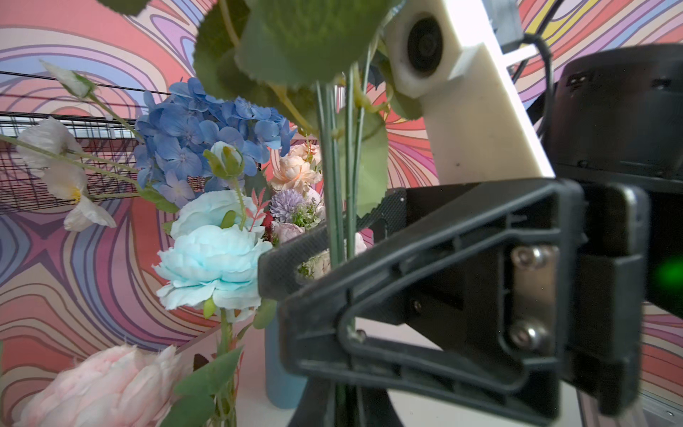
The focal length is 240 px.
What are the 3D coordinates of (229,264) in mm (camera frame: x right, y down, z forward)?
(-71, 32, 148)

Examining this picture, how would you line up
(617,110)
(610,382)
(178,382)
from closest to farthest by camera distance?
(610,382), (617,110), (178,382)

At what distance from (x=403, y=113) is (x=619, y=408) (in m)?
0.115

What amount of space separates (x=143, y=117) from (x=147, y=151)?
3.1 cm

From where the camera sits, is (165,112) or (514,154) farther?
(165,112)

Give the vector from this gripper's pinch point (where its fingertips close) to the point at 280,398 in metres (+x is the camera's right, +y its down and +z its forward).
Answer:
(-0.112, 0.263, 0.329)

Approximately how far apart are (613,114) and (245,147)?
0.259 metres

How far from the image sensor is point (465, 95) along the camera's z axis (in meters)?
0.093

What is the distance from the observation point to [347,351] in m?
0.061

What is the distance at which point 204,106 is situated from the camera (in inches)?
9.17

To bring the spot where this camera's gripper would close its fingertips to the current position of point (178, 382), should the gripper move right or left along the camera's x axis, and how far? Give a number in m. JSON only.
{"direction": "left", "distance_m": 0.093}

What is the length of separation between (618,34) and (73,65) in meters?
0.908

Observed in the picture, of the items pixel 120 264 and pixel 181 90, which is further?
pixel 120 264

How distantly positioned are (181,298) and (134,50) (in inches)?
19.81

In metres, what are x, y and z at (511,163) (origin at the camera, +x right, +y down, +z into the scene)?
(0.060, -0.015, 0.085)

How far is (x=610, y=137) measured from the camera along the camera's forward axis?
0.369ft

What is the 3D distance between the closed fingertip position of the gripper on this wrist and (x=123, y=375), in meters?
0.118

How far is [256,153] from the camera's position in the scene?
0.253 meters

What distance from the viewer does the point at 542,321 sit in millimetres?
69

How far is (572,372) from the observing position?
75 mm

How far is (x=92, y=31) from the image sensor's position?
0.380 meters

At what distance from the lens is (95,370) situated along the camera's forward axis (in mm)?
124

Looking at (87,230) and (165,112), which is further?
(87,230)

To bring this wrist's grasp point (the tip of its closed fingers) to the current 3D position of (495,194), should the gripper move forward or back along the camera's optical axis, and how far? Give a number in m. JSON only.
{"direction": "back", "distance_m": 0.023}

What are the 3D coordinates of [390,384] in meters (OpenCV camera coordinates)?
(0.012, 0.043, 0.063)

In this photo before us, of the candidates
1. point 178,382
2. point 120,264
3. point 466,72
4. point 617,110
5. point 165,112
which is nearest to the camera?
point 466,72

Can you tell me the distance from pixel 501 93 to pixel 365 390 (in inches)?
3.87
